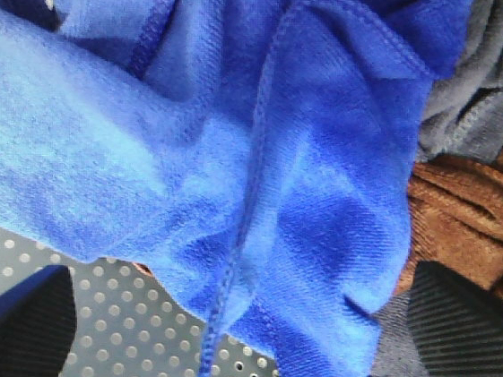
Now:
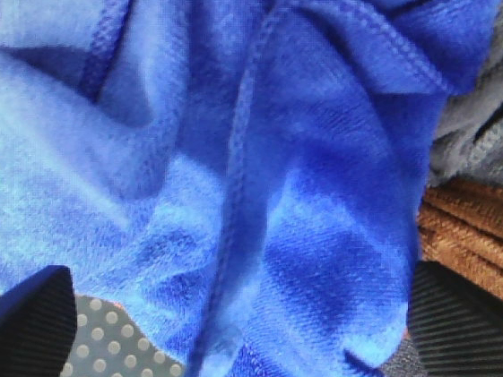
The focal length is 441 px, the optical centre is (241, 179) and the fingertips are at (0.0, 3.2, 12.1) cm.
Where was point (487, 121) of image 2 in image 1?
[466, 104]
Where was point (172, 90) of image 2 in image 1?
[209, 72]
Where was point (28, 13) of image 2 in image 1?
[93, 10]
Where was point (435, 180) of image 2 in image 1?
[423, 156]
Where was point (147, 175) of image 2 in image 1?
[185, 142]
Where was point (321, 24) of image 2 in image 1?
[327, 20]
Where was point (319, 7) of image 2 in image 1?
[326, 6]
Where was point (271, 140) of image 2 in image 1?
[285, 116]
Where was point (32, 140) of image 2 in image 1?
[88, 115]
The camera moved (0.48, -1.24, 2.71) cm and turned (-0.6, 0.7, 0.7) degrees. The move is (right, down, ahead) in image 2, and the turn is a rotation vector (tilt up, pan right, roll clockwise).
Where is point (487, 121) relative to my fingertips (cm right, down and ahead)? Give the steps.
In image 1: (466, 104)
Lens distortion: small
Without the rotation = (466, 104) rotated by (0.6, -0.7, -0.7) degrees = (459, 97)
Parallax in x = 459 - 487 = -28 px
Pixels from centre = 459 - 241 = 218 px
Depth = (focal length · move right - pixels from centre · move ahead) / parallax = (441 · 0.48 - 218 · 2.71) / (-28) = (211.68 - 590.78) / (-28) = -379.1 / (-28) = 13.5 cm
Right of the camera = (x - centre x) · depth / focal length = (487 - 241) · 13.5 / 441 = 7.5 cm
Down from the camera = (y - centre y) · depth / focal length = (121 - 179) · 13.5 / 441 = -1.8 cm
Offset = (right, down, depth) - fingertips = (7.5, -1.8, 13.5) - (0.0, 3.2, 12.1) = (7.5, -5.0, 1.4) cm
Between the fingers? no
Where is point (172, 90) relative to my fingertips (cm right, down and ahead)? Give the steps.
In image 1: (209, 72)
Lens distortion: small
Without the rotation = (209, 72) rotated by (0.6, -0.7, -0.7) degrees = (202, 67)
Parallax in x = 202 - 172 = 30 px
Pixels from centre = 202 - 241 = -39 px
Depth = (focal length · move right - pixels from centre · move ahead) / parallax = (441 · 0.48 - (-39) · 2.71) / 30 = (211.68 - (-105.69)) / 30 = 317.37 / 30 = 10.6 cm
Right of the camera = (x - centre x) · depth / focal length = (172 - 241) · 10.6 / 441 = -1.7 cm
Down from the camera = (y - centre y) · depth / focal length = (90 - 179) · 10.6 / 441 = -2.1 cm
Offset = (right, down, depth) - fingertips = (-1.7, -2.1, 10.6) - (0.0, 3.2, 12.1) = (-1.7, -5.3, -1.5) cm
Between the fingers? no
